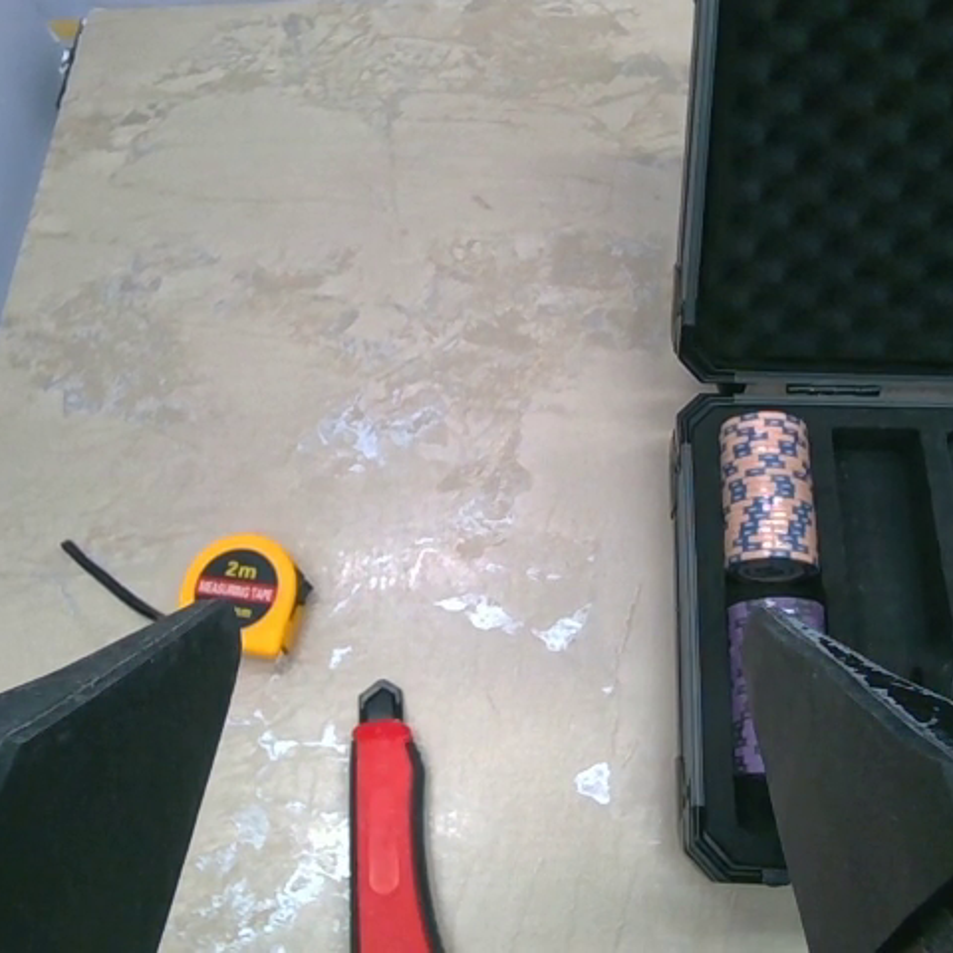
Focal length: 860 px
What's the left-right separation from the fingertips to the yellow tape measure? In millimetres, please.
The left/right gap between the gripper fingers and the yellow tape measure measures 131 mm to the left.

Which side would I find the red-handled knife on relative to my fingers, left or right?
Relative to the end effector, the red-handled knife falls on the left.

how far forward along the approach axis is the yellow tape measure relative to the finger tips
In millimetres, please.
The axial distance from the jaws to the yellow tape measure is 159 mm.

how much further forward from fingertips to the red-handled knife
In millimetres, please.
Depth-wise, along the approach, the red-handled knife lies in front of the fingers by 57 mm.

